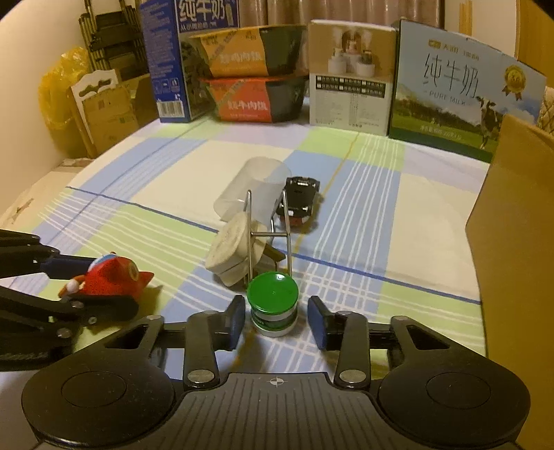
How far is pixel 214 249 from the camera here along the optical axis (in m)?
0.186

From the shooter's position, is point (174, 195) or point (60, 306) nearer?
point (60, 306)

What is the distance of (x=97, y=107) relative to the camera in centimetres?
89.6

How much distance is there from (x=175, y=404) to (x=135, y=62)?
2039 mm

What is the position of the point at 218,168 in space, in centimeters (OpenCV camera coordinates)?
(-7.3, -9.1, 31.8)

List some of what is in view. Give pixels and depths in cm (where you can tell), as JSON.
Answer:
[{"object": "cardboard box", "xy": [516, 221]}, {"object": "small green-lidded jar", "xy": [273, 303], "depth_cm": 14.4}, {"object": "black toy car", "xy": [300, 199], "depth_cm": 22.8}, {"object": "beige plug", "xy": [230, 253], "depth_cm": 16.4}, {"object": "wire rack", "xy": [268, 235]}, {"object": "clear plastic cup", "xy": [256, 194]}]

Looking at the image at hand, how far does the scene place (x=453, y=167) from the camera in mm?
305

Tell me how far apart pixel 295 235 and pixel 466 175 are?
0.915 feet

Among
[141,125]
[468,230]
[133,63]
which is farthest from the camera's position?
[133,63]

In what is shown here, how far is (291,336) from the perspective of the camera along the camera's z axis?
0.527 feet

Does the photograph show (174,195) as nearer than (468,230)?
No

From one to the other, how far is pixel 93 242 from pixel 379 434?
0.294 metres

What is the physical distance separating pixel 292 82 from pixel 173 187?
0.244 m

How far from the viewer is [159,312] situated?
0.174m

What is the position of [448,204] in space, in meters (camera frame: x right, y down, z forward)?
(0.196, -0.040, 0.247)

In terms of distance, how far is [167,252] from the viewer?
219 millimetres

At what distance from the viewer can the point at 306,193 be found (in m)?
0.235

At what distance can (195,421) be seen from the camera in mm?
42
